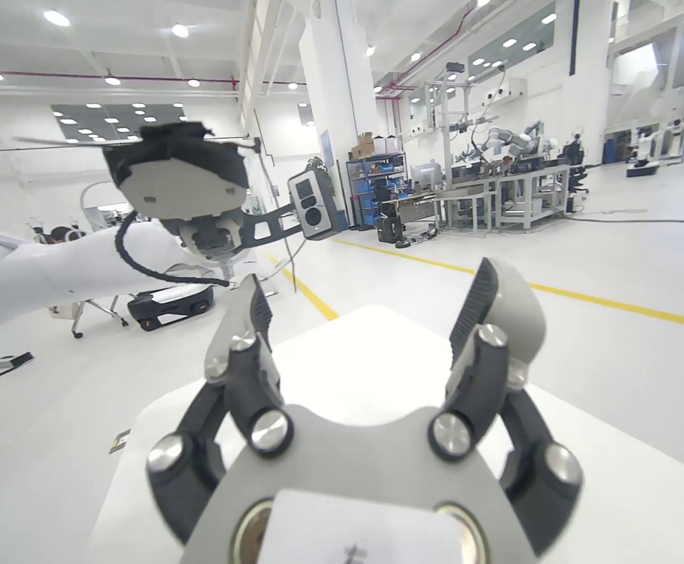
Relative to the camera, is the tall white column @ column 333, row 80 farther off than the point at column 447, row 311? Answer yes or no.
yes
